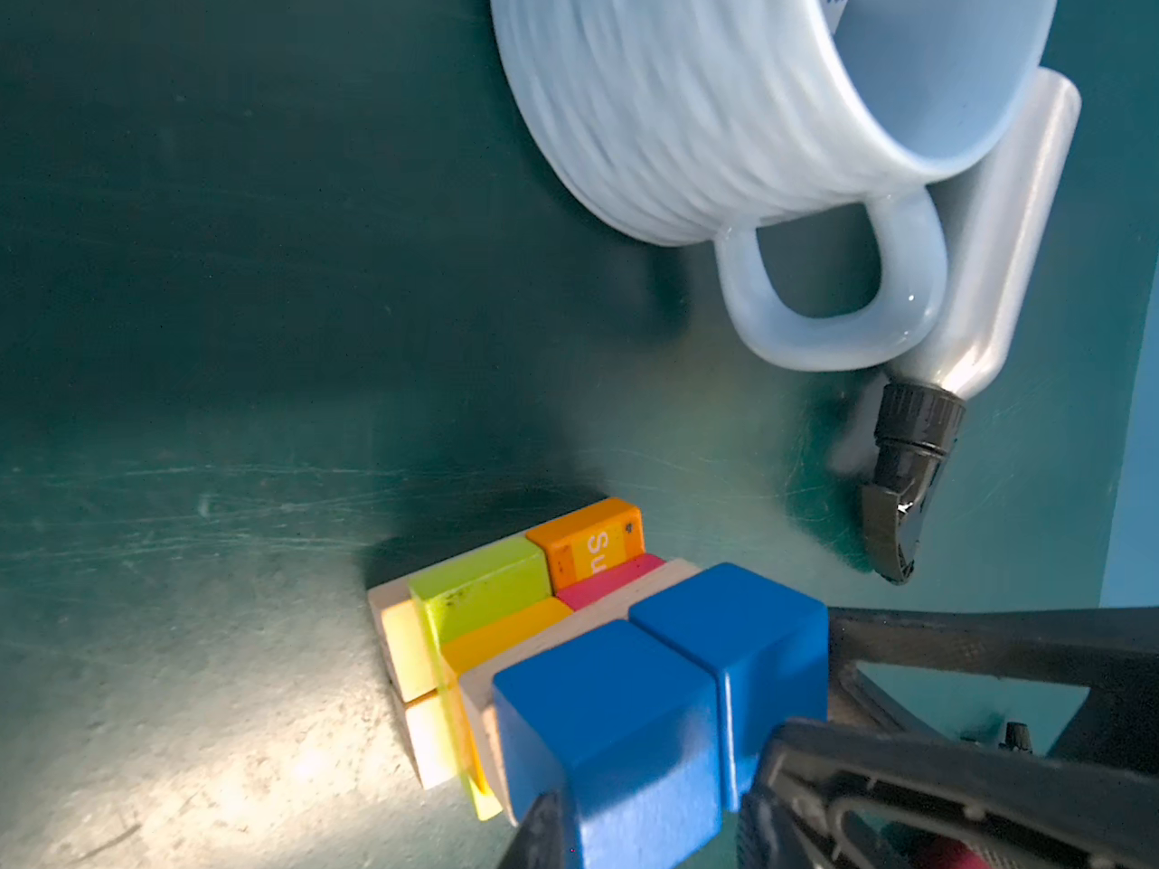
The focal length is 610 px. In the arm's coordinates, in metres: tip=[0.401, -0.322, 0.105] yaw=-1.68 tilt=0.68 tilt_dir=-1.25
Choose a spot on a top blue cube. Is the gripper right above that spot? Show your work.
Top blue cube: pixel (749, 628)
Spot straight below the gripper: (608, 785)
Error right in the picture ≈ 0.037 m
Error up in the picture ≈ 0.014 m
Picture right, in the arm's axes = (cos(yaw), sin(yaw)) = (cos(-1.68), sin(-1.68)) = (-0.109, -0.994)
Picture up, in the arm's axes = (-sin(yaw), cos(yaw)) = (0.994, -0.109)
Move = error right × picture right + error up × picture up = 0.037 × (-0.109, -0.994) + 0.014 × (0.994, -0.109) = (0.010, -0.038) m
New position = tip + move = (0.401, -0.322) + (0.010, -0.038) = (0.411, -0.360) m
Length of the move = √(0.010² + (-0.038)²) = 0.039 m
Lined up (within 0.02 m)? 0.039 ≥ 0.02, so no
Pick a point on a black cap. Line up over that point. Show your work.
Black cap: pixel (918, 410)
Spot straight below the gripper: (608, 785)
Error right in the picture ≈ 0.171 m
Error up in the picture ≈ 0.043 m
Picture right, in the arm's axes = (cos(yaw), sin(yaw)) = (cos(-1.68), sin(-1.68)) = (-0.109, -0.994)
Picture up, in the arm's axes = (-sin(yaw), cos(yaw)) = (0.994, -0.109)
Move = error right × picture right + error up × picture up = 0.171 × (-0.109, -0.994) + 0.043 × (0.994, -0.109) = (0.024, -0.175) m
New position = tip + move = (0.401, -0.322) + (0.024, -0.175) = (0.425, -0.497) m
Length of the move = √(0.024² + (-0.175)²) = 0.177 m
Already lined up (within 0.02 m)? 0.177 ≥ 0.02, so no
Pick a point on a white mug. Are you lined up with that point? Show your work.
White mug: pixel (712, 124)
Spot straight below the gripper: (608, 785)
Error right in the picture ≈ 0.034 m
Error up in the picture ≈ 0.105 m
Picture right, in the arm's axes = (cos(yaw), sin(yaw)) = (cos(-1.68), sin(-1.68)) = (-0.109, -0.994)
Picture up, in the arm's axes = (-sin(yaw), cos(yaw)) = (0.994, -0.109)
Move = error right × picture right + error up × picture up = 0.034 × (-0.109, -0.994) + 0.105 × (0.994, -0.109) = (0.101, -0.045) m
New position = tip + move = (0.401, -0.322) + (0.101, -0.045) = (0.502, -0.367) m
Length of the move = √(0.101² + (-0.045)²) = 0.111 m
Lined up (within 0.02 m)? 0.111 ≥ 0.02, so no
